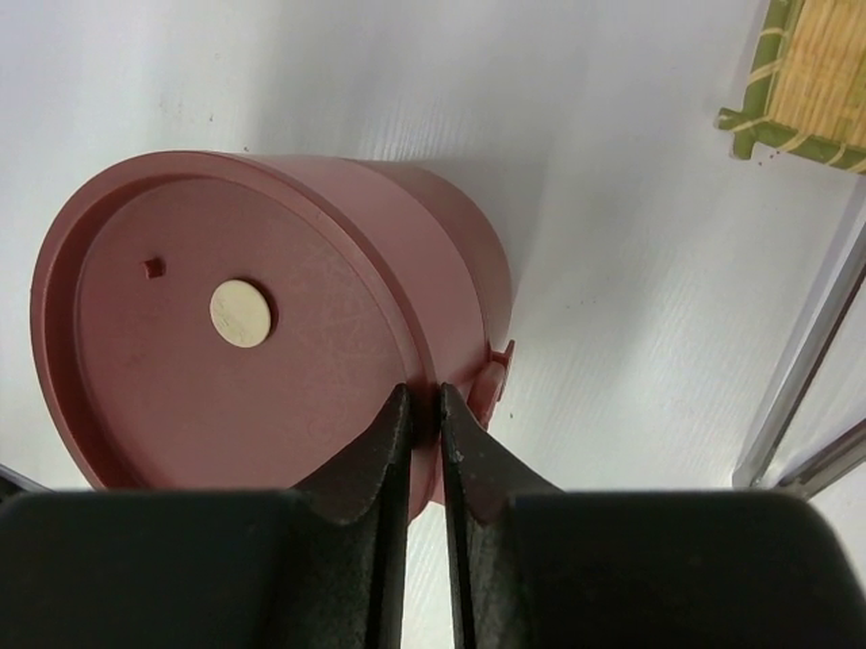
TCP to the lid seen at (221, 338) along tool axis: 0.023 m
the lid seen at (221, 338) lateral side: left
